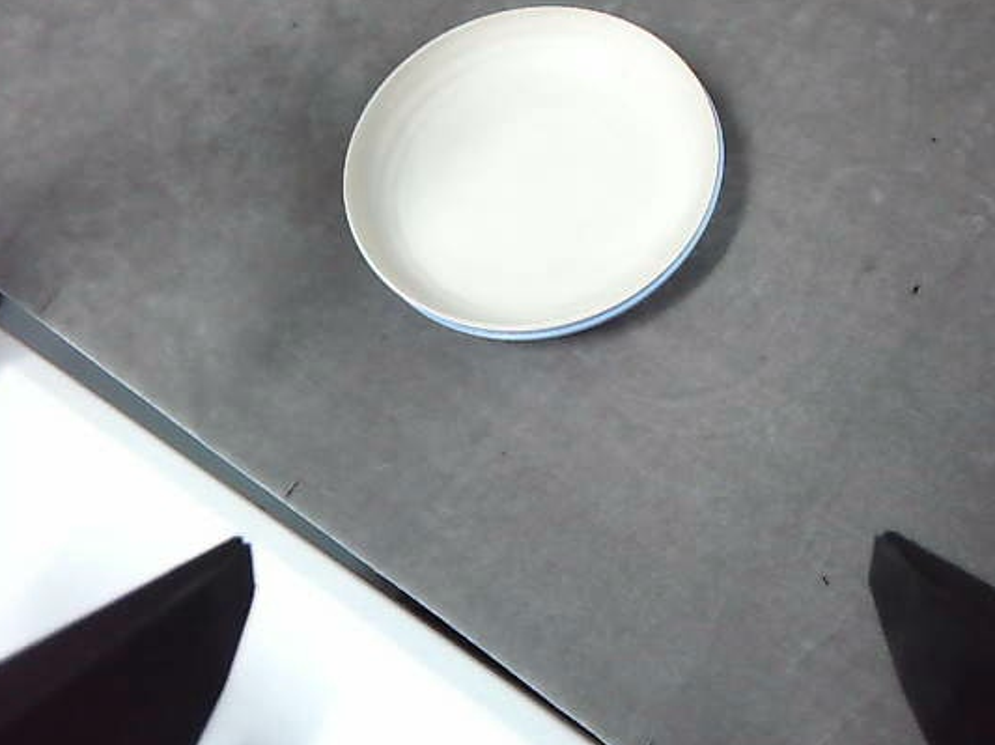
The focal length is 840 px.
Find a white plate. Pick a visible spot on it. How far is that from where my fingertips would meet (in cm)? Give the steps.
Where the fingertips would meet: pixel (568, 561), depth ≈ 12.3 cm
White plate: pixel (532, 167), depth ≈ 47.4 cm
Ahead = object depth - fingertip depth = 47.4 - 12.3 = 35.1 cm
Right of the fingertips ≈ -1.7 cm
Down from the fingertips ≈ -13.8 cm
Distance = sqrt(ahead^2 + right^2 + down^2) = sqrt(35.1^2 + (-1.7)^2 + (-13.8)^2) = 37.8 cm
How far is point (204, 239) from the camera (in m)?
0.514
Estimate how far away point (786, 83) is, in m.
0.469
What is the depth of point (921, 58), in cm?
45.7
